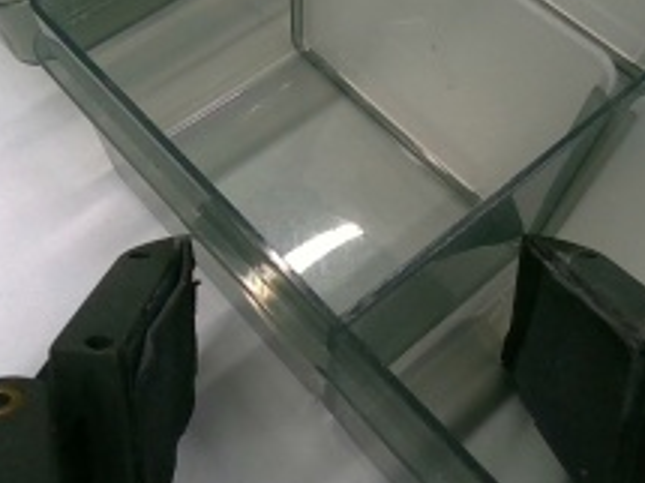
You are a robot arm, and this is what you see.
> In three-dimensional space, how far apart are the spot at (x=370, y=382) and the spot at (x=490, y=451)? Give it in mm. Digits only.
45
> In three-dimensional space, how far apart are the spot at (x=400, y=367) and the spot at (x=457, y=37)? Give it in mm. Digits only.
52
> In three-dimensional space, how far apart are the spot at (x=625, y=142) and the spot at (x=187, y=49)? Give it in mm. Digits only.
89
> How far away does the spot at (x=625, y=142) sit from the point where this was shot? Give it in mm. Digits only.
86
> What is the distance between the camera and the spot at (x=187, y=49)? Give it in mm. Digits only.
137
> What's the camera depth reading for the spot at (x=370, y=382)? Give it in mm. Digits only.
66
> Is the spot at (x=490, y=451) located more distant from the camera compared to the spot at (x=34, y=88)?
no
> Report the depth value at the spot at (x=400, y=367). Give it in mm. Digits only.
106
